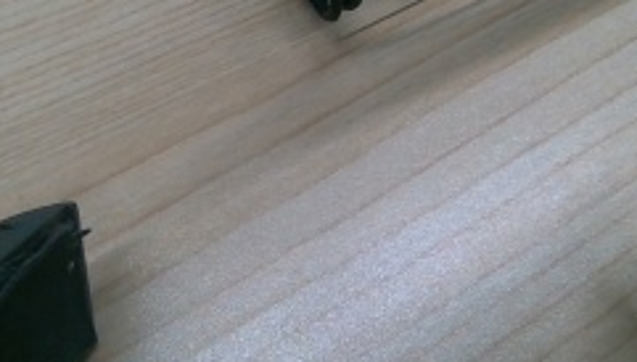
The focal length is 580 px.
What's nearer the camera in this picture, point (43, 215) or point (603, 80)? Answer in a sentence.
Looking at point (43, 215) and point (603, 80), what sits nearer the lens is point (43, 215).

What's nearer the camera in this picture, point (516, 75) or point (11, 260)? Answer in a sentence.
Looking at point (516, 75) and point (11, 260), what sits nearer the lens is point (11, 260).

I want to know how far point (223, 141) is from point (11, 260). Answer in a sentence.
Measured in 3D, the distance from point (223, 141) to point (11, 260) is 53 millimeters.

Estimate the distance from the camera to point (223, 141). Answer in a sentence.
The scene depth at point (223, 141) is 113 millimeters.

